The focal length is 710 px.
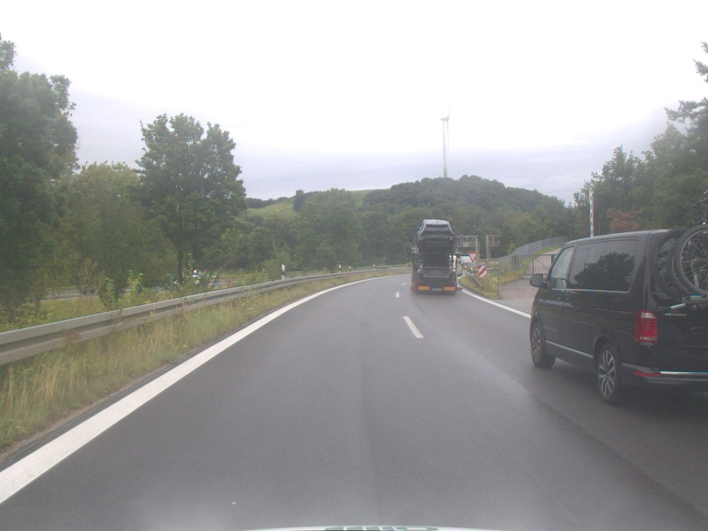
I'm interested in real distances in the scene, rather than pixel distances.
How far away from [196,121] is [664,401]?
109 feet

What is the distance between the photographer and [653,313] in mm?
6665

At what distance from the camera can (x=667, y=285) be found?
6526 millimetres

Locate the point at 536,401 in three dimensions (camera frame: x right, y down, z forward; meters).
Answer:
(2.09, 1.48, 8.25)

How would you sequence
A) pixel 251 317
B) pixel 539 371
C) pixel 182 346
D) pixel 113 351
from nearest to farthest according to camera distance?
pixel 113 351
pixel 539 371
pixel 182 346
pixel 251 317

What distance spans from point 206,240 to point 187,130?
5477 mm

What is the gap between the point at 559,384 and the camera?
31.0ft

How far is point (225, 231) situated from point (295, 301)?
1053 cm

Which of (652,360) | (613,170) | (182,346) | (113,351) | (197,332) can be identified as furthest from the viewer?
(613,170)

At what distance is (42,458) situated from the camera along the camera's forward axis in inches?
214

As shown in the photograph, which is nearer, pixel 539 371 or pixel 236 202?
pixel 539 371

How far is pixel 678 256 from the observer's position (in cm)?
633

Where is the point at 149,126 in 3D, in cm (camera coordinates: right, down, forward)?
(-1069, -690, 3718)

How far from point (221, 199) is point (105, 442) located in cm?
3270

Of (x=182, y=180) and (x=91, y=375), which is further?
(x=182, y=180)

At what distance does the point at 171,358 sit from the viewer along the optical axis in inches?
418

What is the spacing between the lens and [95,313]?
10486 millimetres

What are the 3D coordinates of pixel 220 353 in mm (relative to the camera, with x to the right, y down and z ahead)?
(-2221, 1397, 11845)

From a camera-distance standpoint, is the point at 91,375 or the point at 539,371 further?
the point at 539,371

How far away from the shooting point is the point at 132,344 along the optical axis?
34.3 ft

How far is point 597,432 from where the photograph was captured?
6.71 m

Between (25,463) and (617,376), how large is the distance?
6.17 metres

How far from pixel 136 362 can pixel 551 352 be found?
5884 mm
